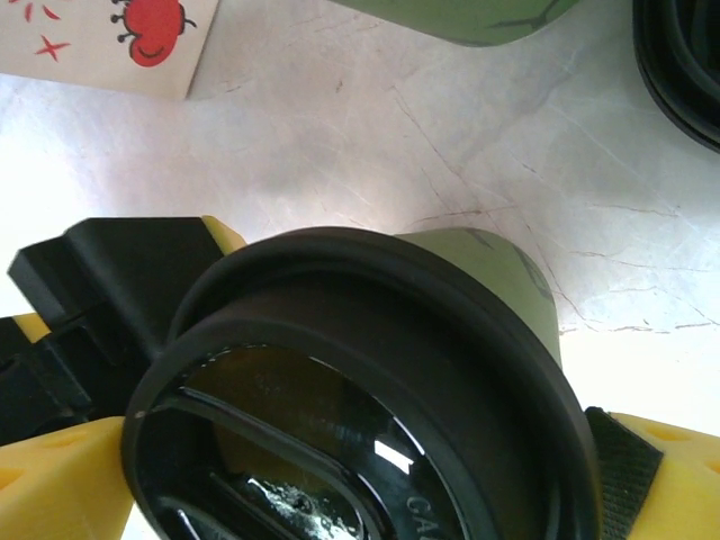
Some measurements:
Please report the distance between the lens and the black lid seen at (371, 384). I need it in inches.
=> 2.3 in
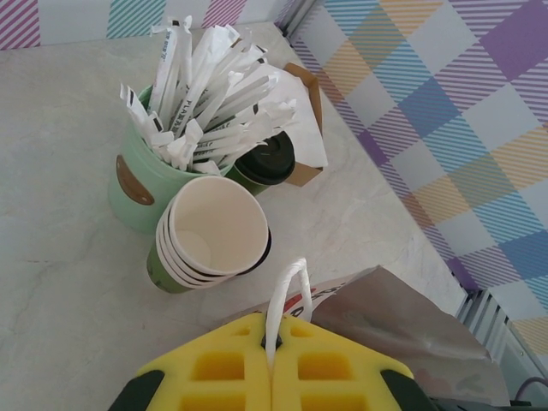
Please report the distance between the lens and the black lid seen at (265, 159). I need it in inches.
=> 15.1 in
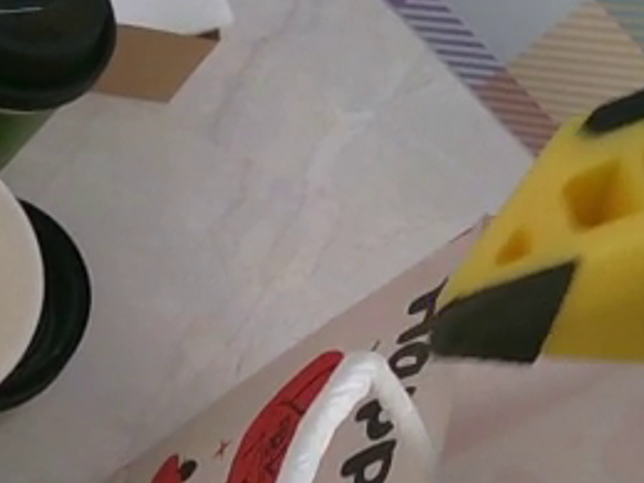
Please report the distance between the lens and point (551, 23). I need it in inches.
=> 28.4 in
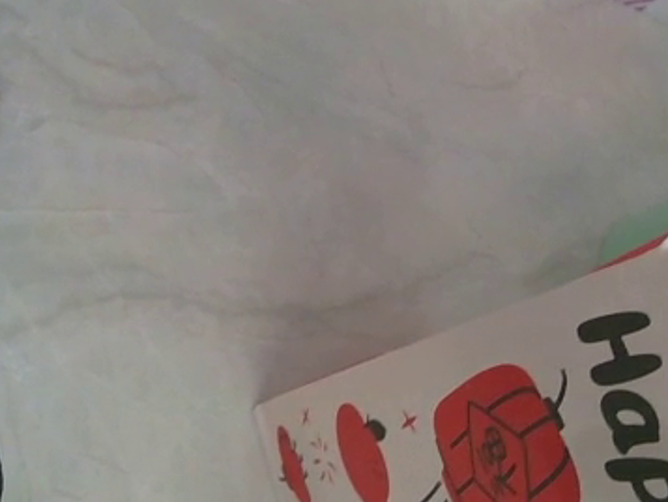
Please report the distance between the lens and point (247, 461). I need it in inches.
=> 14.3 in
